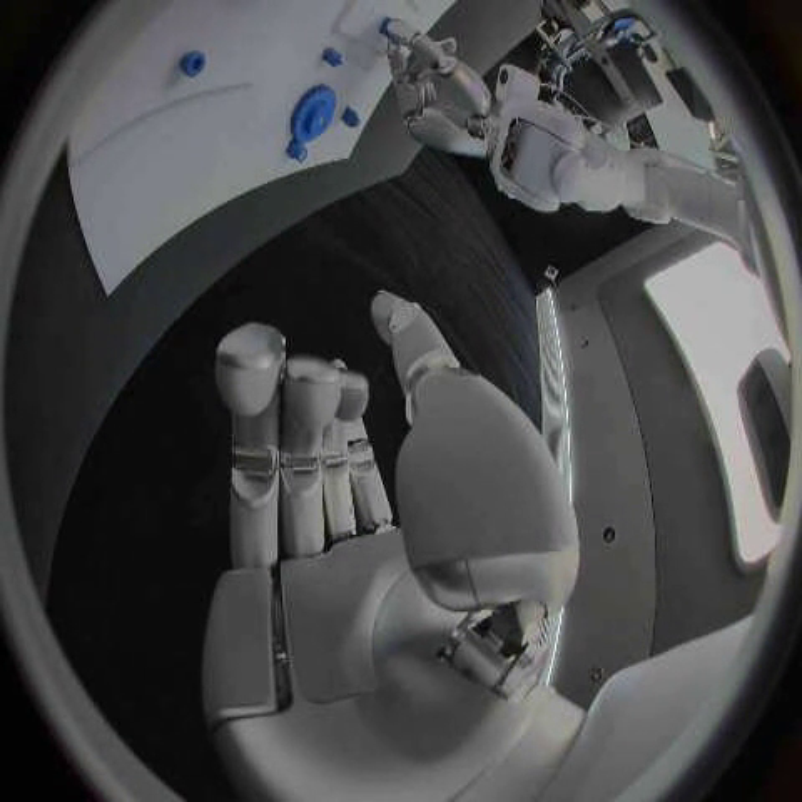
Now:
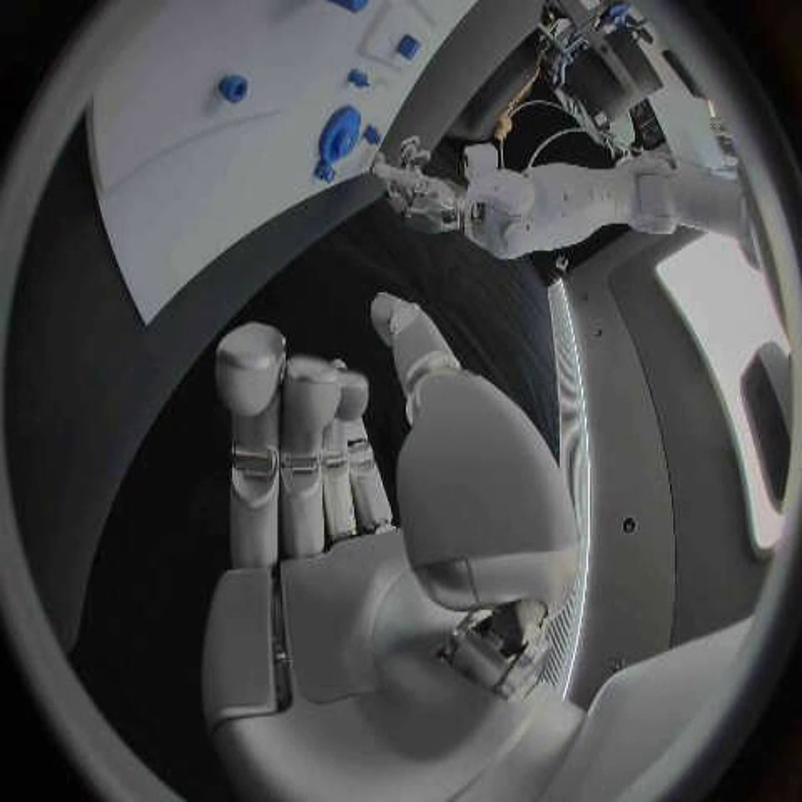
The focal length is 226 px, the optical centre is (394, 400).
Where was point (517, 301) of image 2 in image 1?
[504, 307]
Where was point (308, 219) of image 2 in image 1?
[283, 201]
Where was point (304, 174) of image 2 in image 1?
[275, 152]
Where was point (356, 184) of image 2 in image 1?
[334, 169]
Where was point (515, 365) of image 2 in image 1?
[499, 369]
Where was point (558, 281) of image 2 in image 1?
[547, 291]
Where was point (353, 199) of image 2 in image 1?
[333, 186]
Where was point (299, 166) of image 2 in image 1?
[270, 143]
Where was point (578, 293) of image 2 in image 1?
[566, 303]
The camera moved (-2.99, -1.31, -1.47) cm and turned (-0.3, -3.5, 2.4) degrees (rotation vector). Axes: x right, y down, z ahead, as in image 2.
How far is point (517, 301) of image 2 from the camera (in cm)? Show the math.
Same point in image 1: (504, 307)
Lens distortion: too large to triangulate
Depth ~ 163.9 cm
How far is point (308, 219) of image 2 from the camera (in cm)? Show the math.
Same point in image 1: (283, 201)
Lens distortion: too large to triangulate
Depth ~ 29.4 cm
